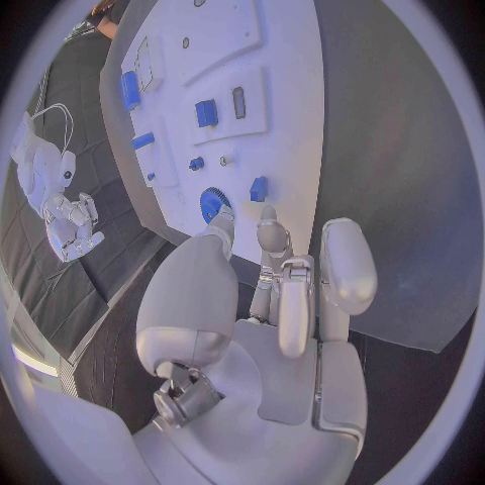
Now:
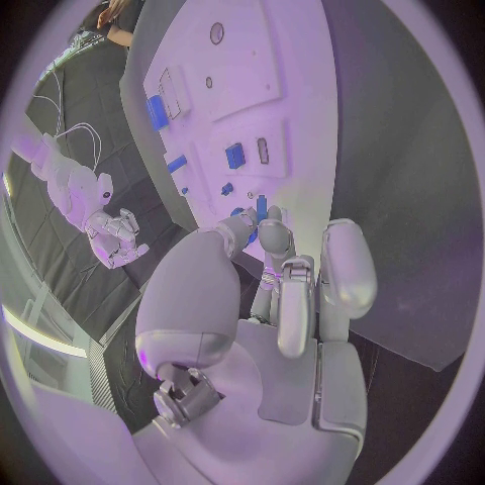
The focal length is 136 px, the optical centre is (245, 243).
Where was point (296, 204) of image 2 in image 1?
[278, 166]
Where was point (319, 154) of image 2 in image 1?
[305, 99]
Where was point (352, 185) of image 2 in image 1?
[343, 136]
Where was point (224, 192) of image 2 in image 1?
[193, 166]
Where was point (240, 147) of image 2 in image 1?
[213, 103]
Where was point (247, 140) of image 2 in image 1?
[221, 95]
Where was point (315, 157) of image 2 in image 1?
[300, 103]
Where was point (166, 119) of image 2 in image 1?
[137, 94]
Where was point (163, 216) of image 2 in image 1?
[133, 223]
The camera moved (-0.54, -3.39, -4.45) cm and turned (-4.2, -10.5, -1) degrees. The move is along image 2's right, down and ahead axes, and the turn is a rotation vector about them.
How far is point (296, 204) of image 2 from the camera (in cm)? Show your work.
Match in image 1: (278, 166)
Lens distortion: too large to triangulate
Estimated depth ≈ 16.5 cm
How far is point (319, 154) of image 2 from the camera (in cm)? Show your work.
Match in image 1: (305, 99)
Lens distortion: too large to triangulate
Estimated depth ≈ 11.3 cm
